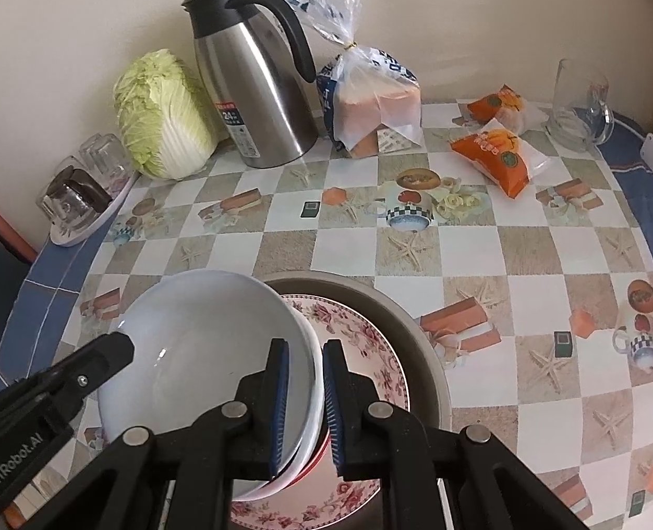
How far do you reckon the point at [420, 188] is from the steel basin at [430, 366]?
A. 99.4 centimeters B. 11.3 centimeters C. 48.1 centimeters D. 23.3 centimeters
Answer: D.
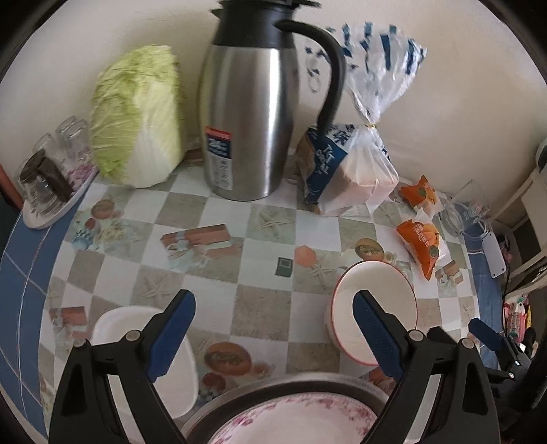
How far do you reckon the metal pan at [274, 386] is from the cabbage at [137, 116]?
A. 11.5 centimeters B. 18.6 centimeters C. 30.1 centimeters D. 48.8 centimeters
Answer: C.
